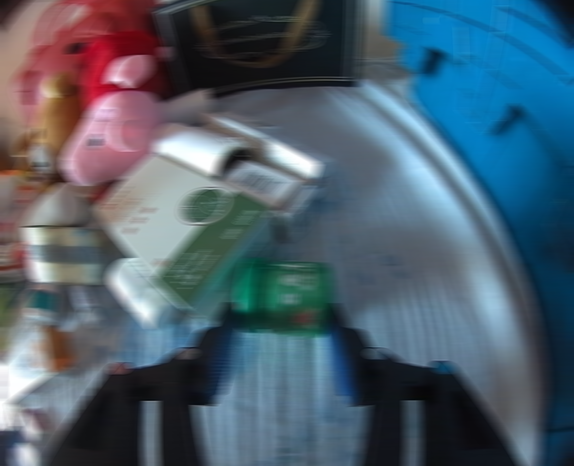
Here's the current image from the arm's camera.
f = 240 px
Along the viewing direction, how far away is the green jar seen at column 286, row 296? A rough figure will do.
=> 10 cm
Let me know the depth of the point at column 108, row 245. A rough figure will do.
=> 16 cm
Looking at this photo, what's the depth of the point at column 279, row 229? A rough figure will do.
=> 15 cm
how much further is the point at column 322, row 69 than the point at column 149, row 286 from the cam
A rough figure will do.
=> 16 cm
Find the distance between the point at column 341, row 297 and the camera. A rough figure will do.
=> 14 cm
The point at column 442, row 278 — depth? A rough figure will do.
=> 14 cm
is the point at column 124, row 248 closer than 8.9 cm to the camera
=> No
